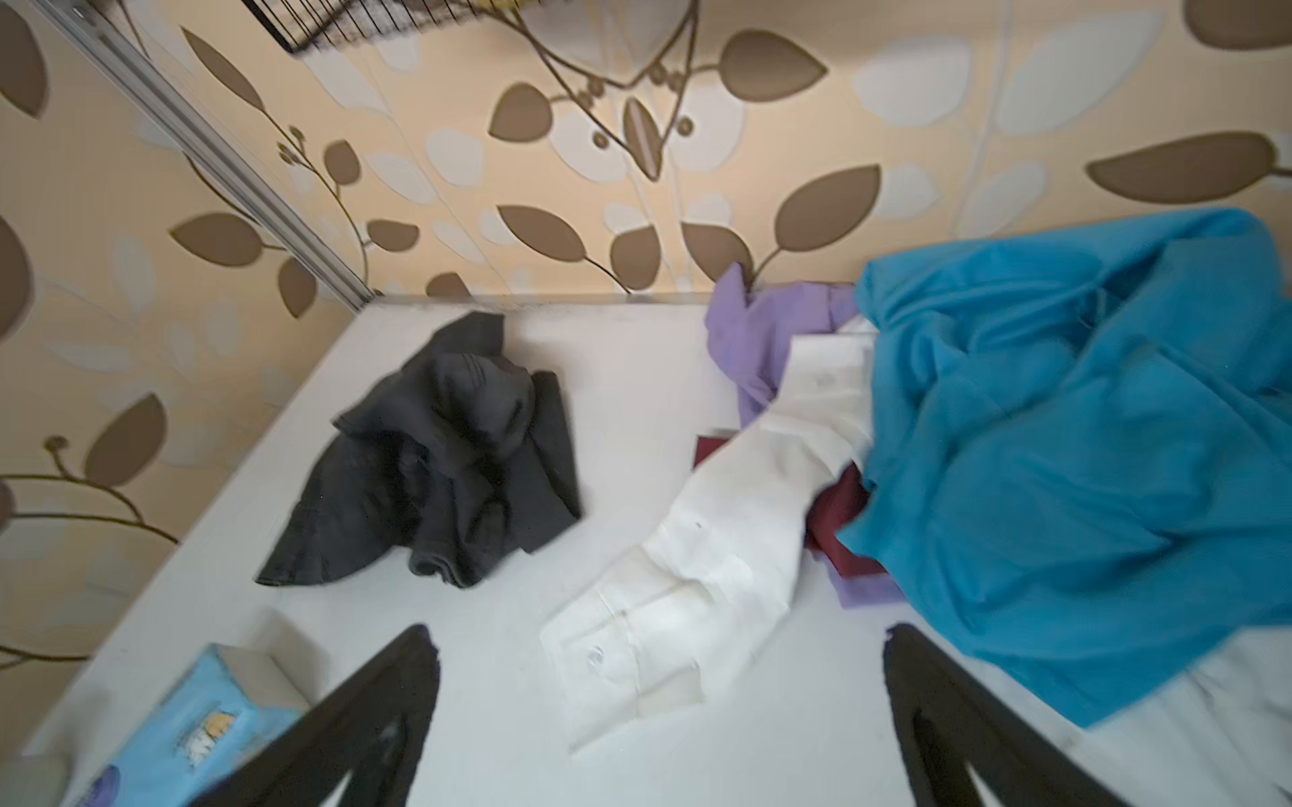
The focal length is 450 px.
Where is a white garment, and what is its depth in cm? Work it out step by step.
Position in the image: (653, 640)
Edges: (570, 732), (870, 385)
Size in the image = √((870 - 570)² + (732 - 385)²) = 459 px
Actual size ≈ 31.8 cm
Depth = focal length × actual size / size in the image = 450 × 31.8 / 459 = 31.2 cm
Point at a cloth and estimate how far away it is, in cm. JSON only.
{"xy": [1074, 522], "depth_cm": 23.3}
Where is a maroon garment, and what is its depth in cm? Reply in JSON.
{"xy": [841, 502], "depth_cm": 30.9}
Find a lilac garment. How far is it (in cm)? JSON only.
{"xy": [756, 321], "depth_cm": 43.9}
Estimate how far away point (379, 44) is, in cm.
43.4
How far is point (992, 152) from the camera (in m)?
0.367
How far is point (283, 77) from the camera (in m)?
0.500
